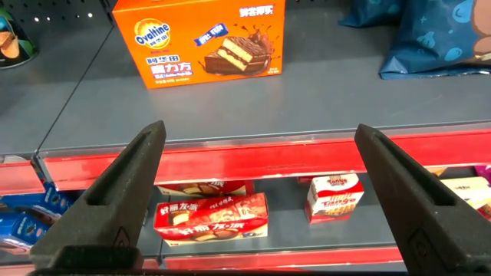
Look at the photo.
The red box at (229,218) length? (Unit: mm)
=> 239 mm
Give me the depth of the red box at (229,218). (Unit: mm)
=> 525 mm
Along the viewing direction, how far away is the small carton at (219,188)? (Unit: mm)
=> 621 mm
